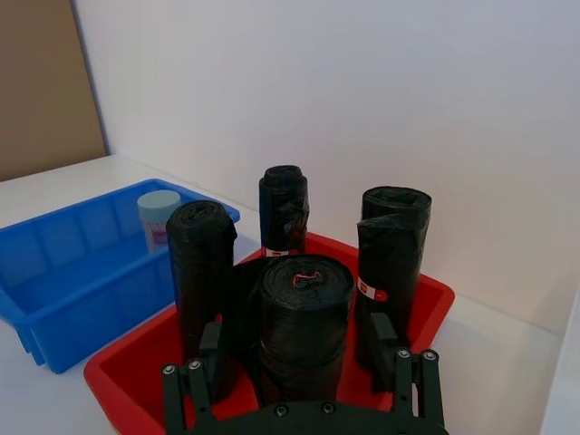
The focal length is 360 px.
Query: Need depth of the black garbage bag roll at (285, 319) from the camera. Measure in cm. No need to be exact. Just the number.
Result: 15
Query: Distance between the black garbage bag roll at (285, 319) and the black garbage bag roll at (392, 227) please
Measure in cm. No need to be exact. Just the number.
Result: 11
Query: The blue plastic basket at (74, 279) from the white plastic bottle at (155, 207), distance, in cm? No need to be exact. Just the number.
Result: 13
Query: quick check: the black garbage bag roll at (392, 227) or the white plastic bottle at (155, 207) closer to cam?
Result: black garbage bag roll
